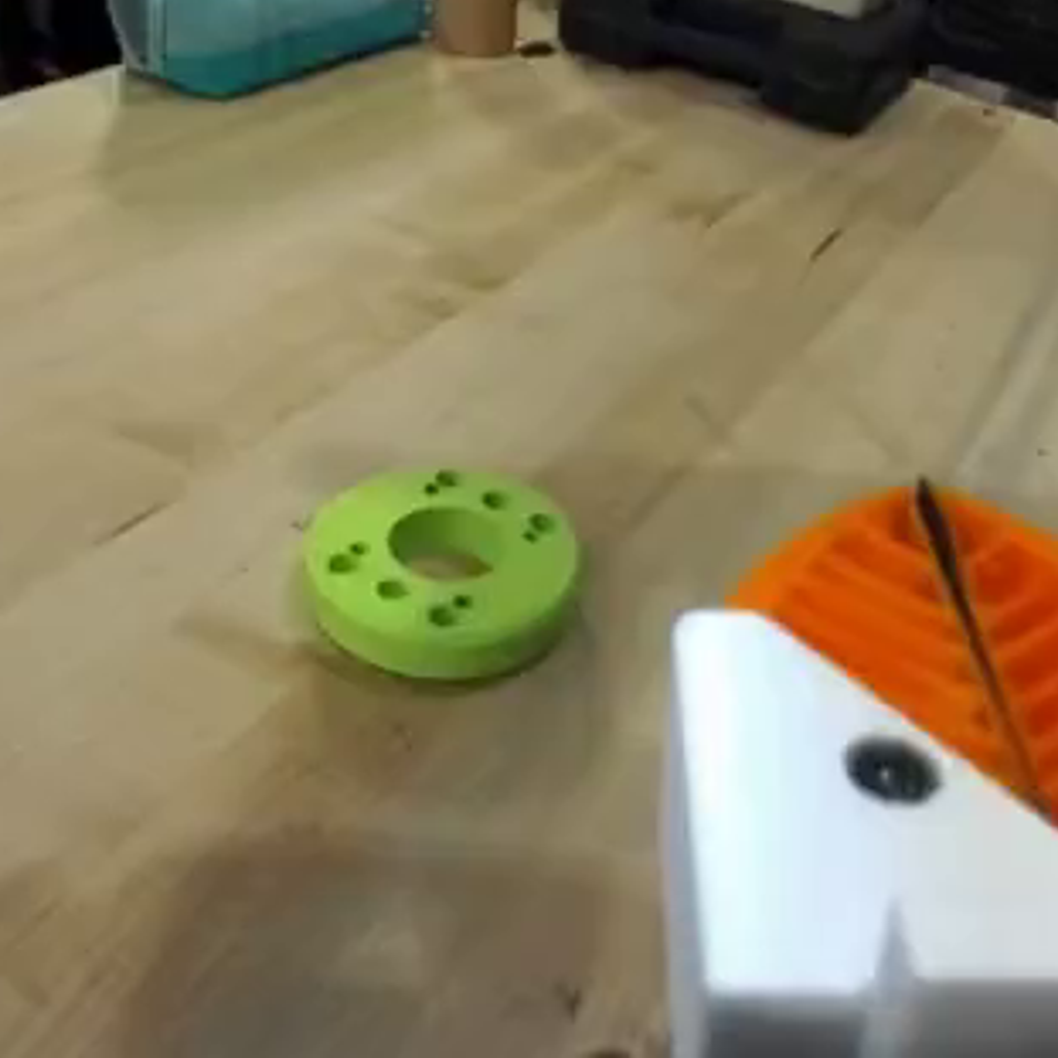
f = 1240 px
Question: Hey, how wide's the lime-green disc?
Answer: 8.5 centimeters.

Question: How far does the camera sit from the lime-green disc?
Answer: 42.3 centimeters.

